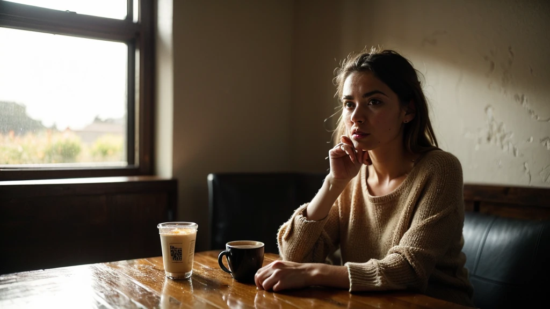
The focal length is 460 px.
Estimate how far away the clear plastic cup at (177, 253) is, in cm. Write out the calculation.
Endpoints: (177, 222), (177, 279)
True span ≈ 14.0 cm
Span in the image = 279 − 222 = 57 px
Depth = focal length × true span ÷ span in the image = 460 × 14.0 ÷ 57 = 113.0 cm
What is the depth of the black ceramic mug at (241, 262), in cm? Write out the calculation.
Endpoints: (217, 261), (263, 261)
True span ≈ 11.2 cm
Span in the image = 263 − 217 = 46 px
Depth = focal length × true span ÷ span in the image = 460 × 11.2 ÷ 46 = 112.0 cm
